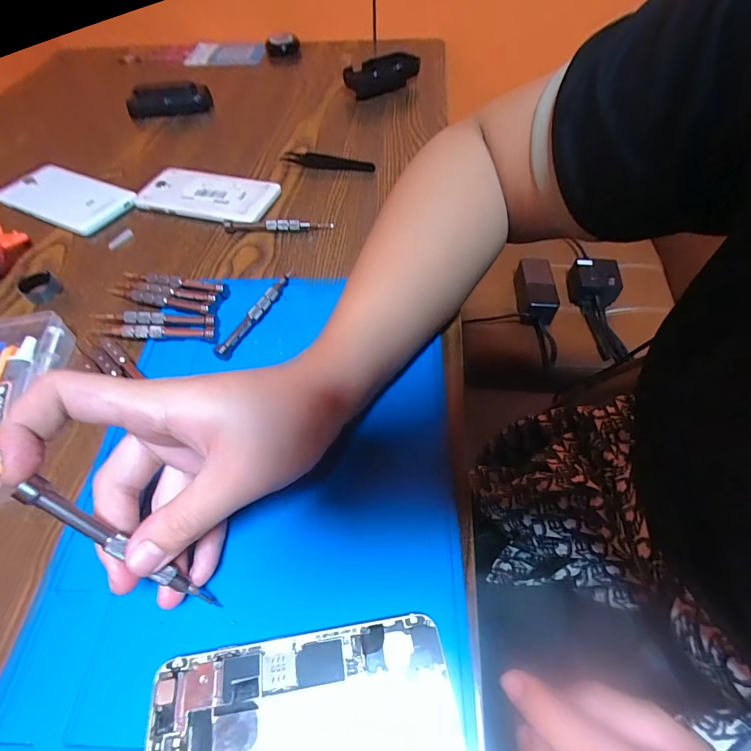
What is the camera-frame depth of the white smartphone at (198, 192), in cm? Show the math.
Opposite edges: (143, 187), (272, 205)
Physical span parallel to the image plane ≈ 13.8 cm
Span in the image = √((272 - 143)² + (205 - 187)²) = 130 px
Focal length ≈ 390 px
Depth = focal length · physical span / span in the image = 390 · 13.8 / 130 = 41.4 cm
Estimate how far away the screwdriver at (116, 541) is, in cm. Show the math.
Opposite edges: (18, 484), (219, 604)
Physical span parallel to the image plane ≈ 11.0 cm
Span in the image = √((219 - 18)² + (604 - 484)²) = 234 px
Depth = focal length · physical span / span in the image = 390 · 11.0 / 234 = 18.3 cm
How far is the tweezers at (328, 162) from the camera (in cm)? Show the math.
Opposite edges: (283, 156), (375, 170)
Physical span parallel to the image plane ≈ 10.6 cm
Span in the image = √((375 - 283)² + (170 - 156)²) = 93 px
Depth = focal length · physical span / span in the image = 390 · 10.6 / 93 = 44.5 cm
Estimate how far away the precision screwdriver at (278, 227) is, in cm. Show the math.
Opposite edges: (223, 226), (334, 225)
Physical span parallel to the image plane ≈ 10.8 cm
Span in the image = √((334 - 223)² + (226 - 225)²) = 111 px
Depth = focal length · physical span / span in the image = 390 · 10.8 / 111 = 37.9 cm
